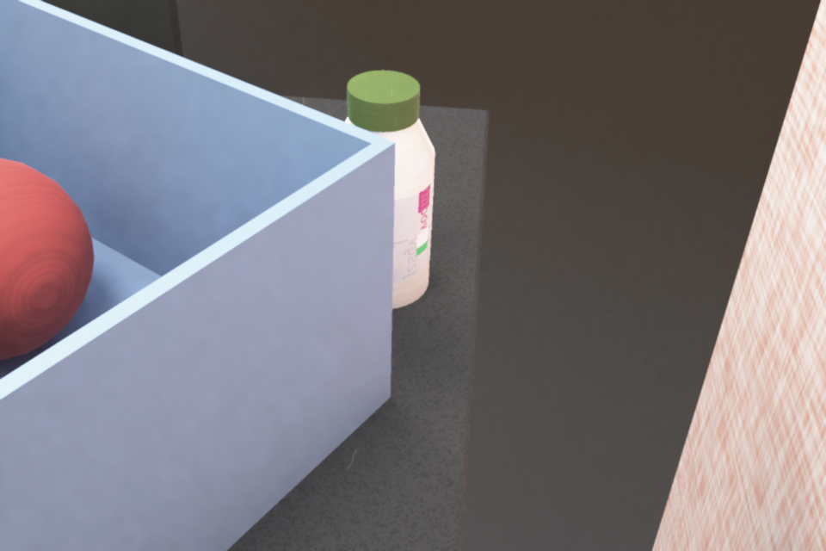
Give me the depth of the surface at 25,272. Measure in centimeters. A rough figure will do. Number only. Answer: 35
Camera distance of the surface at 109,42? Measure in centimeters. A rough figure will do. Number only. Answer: 37
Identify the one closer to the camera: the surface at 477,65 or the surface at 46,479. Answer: surface at 46,479
